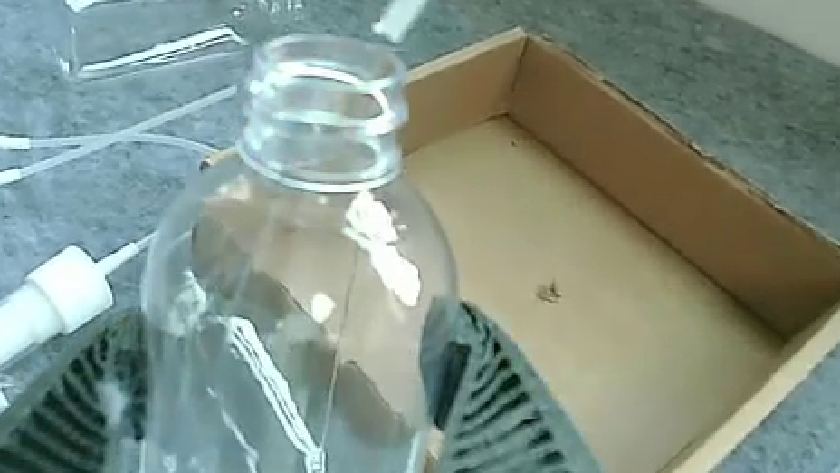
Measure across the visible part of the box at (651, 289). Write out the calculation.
True span ≈ 15.4 cm
Edge pixels: (438, 60), (767, 414)
Span in the image = √((767 − 438)² + (414 − 60)²) = 483 px
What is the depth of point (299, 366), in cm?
10.2
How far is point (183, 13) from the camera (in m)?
0.35
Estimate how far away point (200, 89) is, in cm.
33.8
